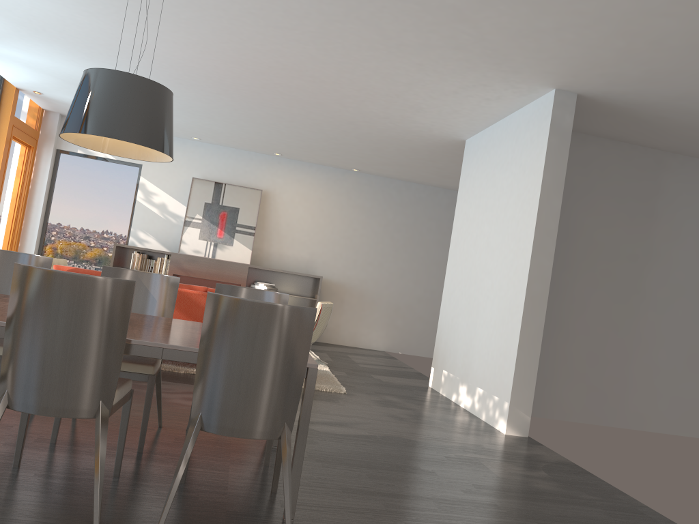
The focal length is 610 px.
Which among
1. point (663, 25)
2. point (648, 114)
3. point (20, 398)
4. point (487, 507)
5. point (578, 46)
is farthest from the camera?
point (648, 114)

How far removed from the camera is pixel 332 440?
422cm

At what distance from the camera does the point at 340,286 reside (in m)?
10.9

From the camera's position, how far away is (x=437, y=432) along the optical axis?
197 inches

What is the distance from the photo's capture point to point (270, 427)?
2.57m

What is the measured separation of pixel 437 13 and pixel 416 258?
7026 millimetres

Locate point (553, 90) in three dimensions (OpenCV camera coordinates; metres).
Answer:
(1.87, -1.52, 5.53)

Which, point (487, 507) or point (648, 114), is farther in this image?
point (648, 114)

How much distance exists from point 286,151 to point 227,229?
1668 millimetres

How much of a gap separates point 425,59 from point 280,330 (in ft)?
11.8

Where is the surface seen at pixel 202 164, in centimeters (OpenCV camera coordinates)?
(-256, -160, 1055)

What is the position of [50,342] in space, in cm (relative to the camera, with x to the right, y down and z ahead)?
(-117, 34, 236)

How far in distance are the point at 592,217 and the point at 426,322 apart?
4.96 meters

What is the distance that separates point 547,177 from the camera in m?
5.47

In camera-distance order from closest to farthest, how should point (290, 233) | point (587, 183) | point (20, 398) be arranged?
1. point (20, 398)
2. point (587, 183)
3. point (290, 233)

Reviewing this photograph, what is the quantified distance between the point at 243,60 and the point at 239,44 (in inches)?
16.2

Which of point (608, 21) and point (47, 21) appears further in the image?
point (47, 21)

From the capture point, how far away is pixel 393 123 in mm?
7493

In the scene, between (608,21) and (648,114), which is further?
(648,114)

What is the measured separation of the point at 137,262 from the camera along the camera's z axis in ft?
31.9

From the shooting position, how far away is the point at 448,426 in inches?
209

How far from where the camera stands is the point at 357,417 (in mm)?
5100

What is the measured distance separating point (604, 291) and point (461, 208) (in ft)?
6.27
